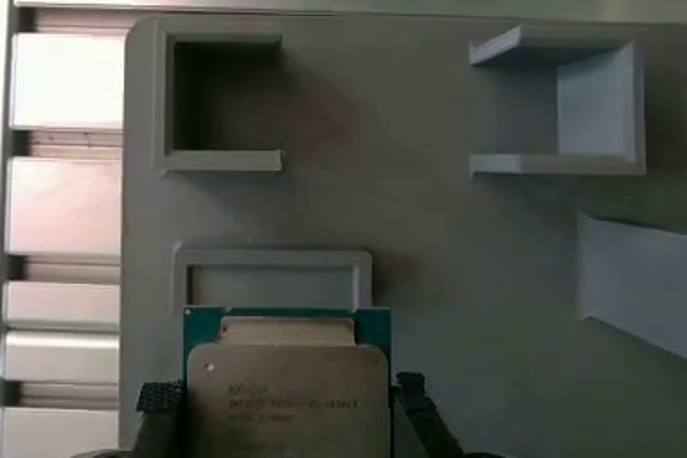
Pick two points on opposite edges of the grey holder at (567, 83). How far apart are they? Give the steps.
Physical size ≈ 3.8 cm
Opposite edges: (557, 27), (557, 173)
Size in the image = 173 − 27 = 146 px
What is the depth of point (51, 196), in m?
0.23
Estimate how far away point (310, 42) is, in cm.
22.3
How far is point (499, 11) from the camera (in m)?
0.23
